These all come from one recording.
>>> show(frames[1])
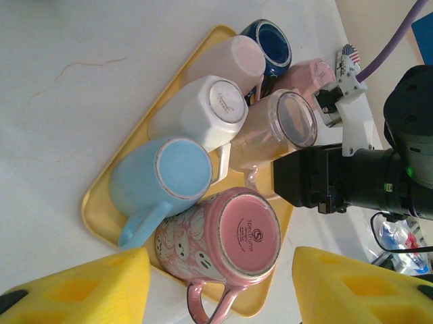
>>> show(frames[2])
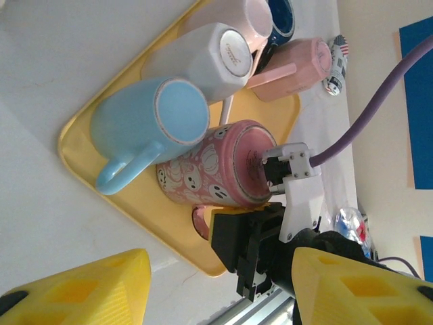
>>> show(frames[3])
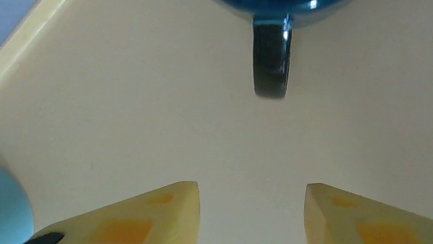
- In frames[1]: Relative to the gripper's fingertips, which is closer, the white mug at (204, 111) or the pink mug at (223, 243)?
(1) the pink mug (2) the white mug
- (1) the pink mug
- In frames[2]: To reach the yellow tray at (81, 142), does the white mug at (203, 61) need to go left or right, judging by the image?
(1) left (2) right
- (1) left
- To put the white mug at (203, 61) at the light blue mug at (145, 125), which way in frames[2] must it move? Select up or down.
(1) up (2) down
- (2) down
